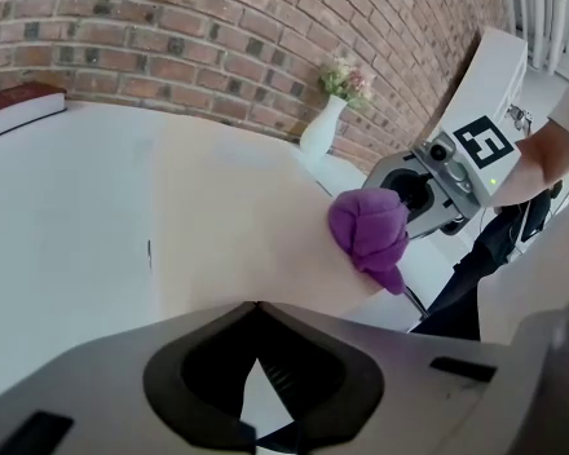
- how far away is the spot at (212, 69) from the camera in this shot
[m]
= 0.389
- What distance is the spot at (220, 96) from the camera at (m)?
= 0.455
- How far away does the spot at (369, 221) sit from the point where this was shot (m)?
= 0.168
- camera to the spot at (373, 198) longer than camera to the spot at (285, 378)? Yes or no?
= Yes
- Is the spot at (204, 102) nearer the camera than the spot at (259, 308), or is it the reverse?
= spot at (259, 308)
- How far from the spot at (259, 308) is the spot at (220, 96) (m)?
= 0.564
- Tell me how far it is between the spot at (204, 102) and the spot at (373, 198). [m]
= 0.518
